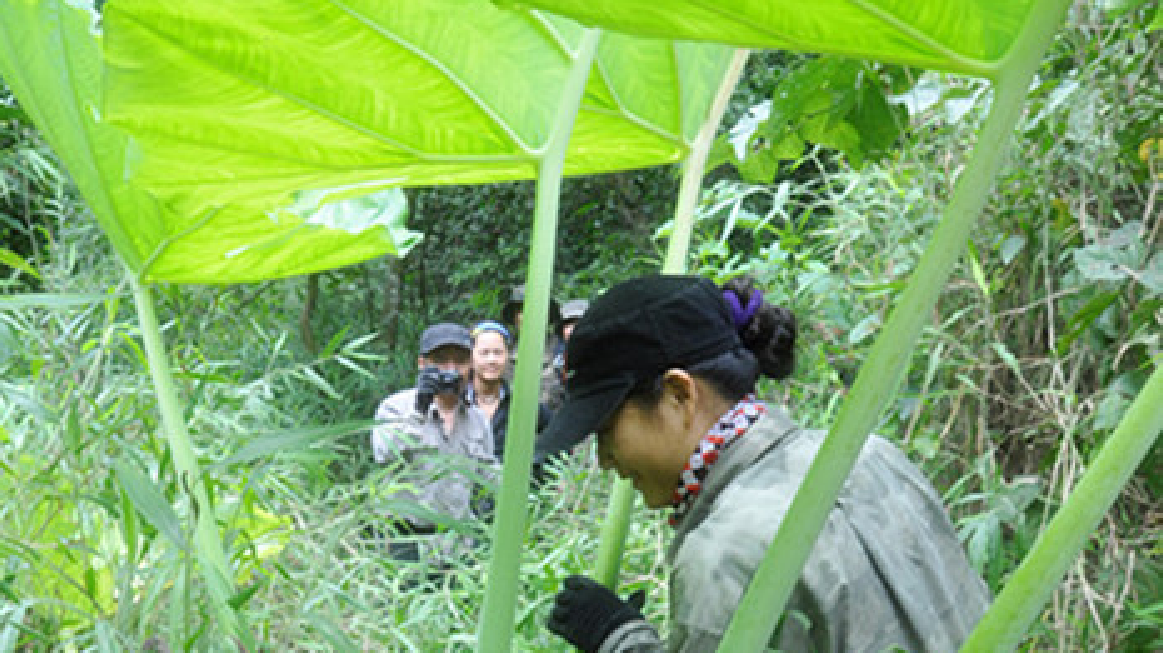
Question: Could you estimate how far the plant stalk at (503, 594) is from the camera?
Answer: 7 ft.

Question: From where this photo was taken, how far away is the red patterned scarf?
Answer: 8 ft.

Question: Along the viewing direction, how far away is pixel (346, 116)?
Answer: 8 ft.

